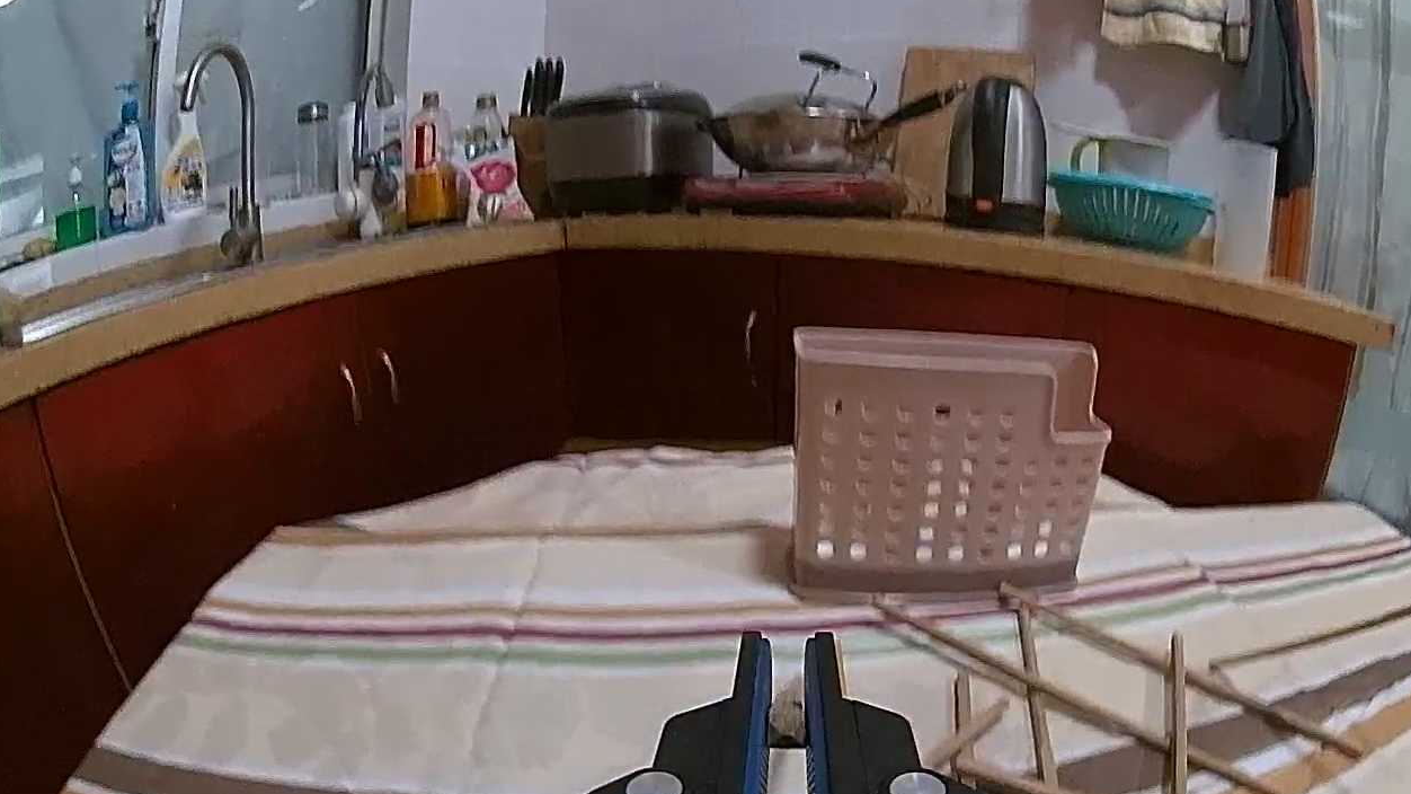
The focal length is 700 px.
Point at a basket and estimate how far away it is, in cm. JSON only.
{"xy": [947, 460], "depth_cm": 36.5}
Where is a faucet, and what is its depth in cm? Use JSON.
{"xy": [239, 246], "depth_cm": 79.8}
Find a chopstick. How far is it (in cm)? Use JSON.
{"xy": [1015, 679], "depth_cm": 33.2}
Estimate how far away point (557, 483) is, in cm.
56.6
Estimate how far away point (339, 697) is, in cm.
29.0
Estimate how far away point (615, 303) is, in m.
0.989
